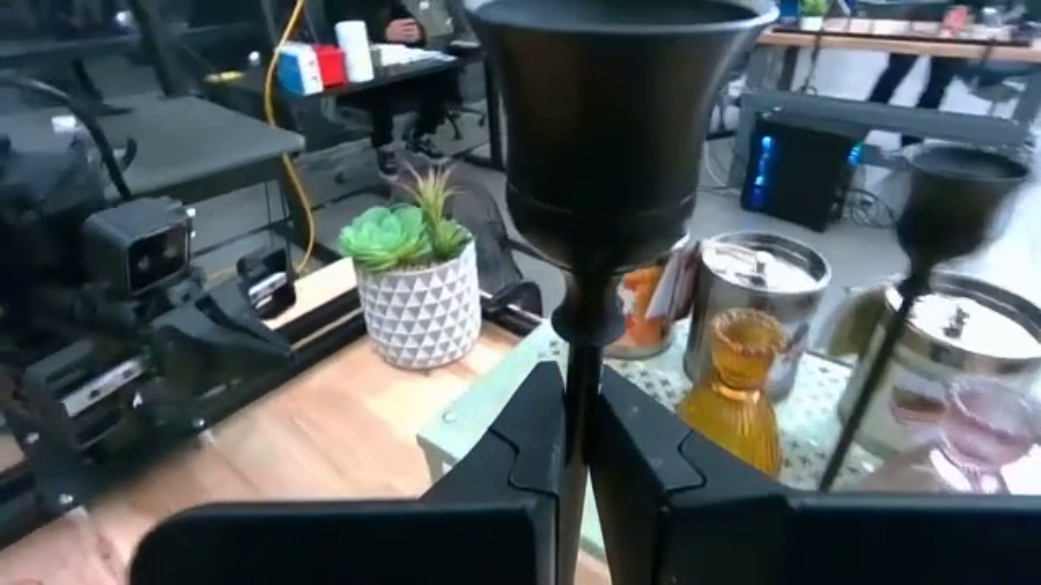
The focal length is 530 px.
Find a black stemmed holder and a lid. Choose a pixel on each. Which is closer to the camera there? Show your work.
Black stemmed holder: at (609, 65), depth ≈ 6.3 cm
Lid: at (760, 260), depth ≈ 33.3 cm
Depths: 6.3 < 33.3
Closer to the camera: black stemmed holder
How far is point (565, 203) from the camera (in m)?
0.075
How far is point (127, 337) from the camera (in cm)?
33.2
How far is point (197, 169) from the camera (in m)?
0.800
